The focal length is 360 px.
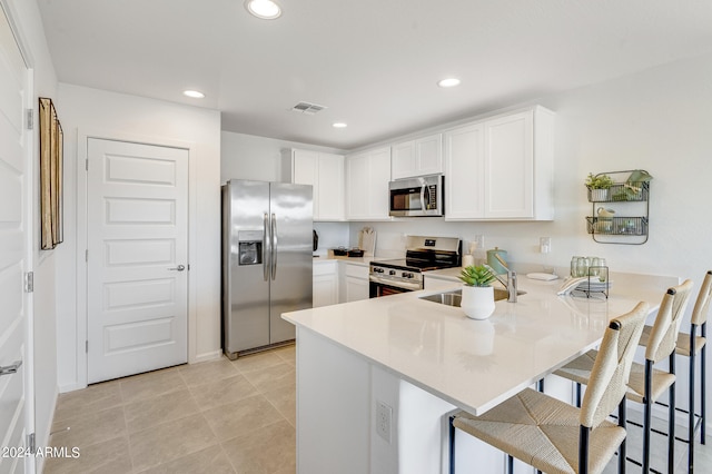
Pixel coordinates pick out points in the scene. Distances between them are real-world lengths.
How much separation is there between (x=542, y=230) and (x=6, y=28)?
350cm

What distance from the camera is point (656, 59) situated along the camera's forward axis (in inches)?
93.6

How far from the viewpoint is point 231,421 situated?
2445 millimetres

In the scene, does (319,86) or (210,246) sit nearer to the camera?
(319,86)

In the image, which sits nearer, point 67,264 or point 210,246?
point 67,264

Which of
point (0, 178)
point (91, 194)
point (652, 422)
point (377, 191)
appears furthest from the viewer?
point (377, 191)

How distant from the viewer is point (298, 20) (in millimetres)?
1925

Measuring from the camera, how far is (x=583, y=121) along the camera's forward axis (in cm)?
286

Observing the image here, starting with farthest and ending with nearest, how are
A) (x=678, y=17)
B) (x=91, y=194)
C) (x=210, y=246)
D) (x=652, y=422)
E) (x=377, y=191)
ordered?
1. (x=377, y=191)
2. (x=210, y=246)
3. (x=91, y=194)
4. (x=652, y=422)
5. (x=678, y=17)

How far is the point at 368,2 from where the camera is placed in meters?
1.77

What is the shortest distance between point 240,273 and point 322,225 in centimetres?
174

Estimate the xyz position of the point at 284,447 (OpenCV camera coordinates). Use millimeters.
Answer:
(-433, 1271, 2162)

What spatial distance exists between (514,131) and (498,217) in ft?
2.39

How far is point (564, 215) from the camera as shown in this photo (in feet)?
9.80

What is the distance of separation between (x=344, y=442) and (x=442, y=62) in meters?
2.29

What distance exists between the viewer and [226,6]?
5.93 feet

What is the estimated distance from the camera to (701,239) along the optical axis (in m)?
2.32

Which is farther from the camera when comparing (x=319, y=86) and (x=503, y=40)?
(x=319, y=86)

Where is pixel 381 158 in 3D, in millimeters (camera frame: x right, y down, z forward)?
(303, -951, 4348)

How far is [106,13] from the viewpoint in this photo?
6.19 feet

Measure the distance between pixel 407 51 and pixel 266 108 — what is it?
1.63m

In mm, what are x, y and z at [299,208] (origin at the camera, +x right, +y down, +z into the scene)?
(-621, -314, 3967)

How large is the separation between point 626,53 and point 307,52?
80.3 inches
